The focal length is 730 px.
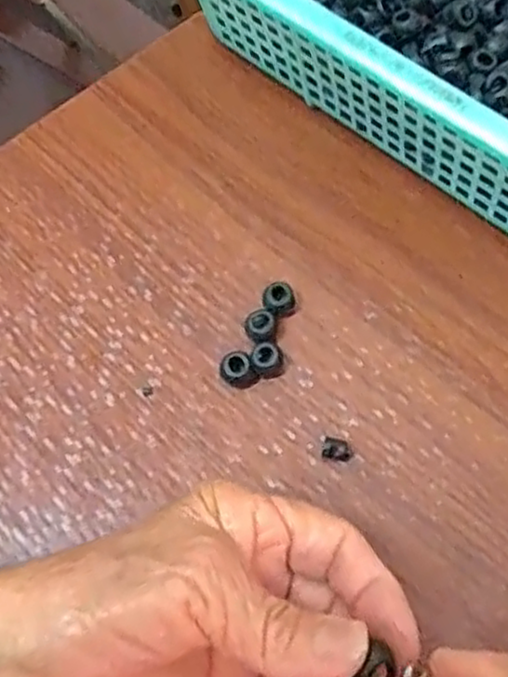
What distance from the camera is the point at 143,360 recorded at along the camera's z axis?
34.9 cm

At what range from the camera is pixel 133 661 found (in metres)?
0.225

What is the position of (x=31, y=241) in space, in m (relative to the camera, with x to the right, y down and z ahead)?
(-0.113, -0.050, 0.380)

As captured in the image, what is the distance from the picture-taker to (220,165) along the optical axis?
1.279 ft

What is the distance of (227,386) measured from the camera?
34.0 centimetres

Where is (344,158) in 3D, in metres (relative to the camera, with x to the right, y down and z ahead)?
(0.050, -0.098, 0.389)

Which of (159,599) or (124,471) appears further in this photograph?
(124,471)

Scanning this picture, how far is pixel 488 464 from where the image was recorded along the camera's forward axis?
1.067 ft

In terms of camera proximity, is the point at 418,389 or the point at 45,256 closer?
the point at 418,389

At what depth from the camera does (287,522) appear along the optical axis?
0.254 meters

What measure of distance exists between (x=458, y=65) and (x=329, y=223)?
101mm

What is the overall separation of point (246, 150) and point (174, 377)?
13.3cm

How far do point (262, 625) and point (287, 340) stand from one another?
0.149 metres

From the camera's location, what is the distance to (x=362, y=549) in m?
0.252

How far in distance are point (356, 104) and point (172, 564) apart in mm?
239

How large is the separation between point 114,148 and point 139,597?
0.826 feet

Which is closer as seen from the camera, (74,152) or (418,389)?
(418,389)

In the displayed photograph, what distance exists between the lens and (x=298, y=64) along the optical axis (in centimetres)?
36.7

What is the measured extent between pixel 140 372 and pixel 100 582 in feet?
0.432

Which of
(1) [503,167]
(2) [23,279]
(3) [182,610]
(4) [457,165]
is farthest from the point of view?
(2) [23,279]

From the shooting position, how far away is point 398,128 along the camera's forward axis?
0.343 metres

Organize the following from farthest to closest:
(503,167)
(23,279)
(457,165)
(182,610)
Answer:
(23,279) → (457,165) → (503,167) → (182,610)

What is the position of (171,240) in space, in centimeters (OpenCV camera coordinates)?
(-4.1, -5.0, 37.1)
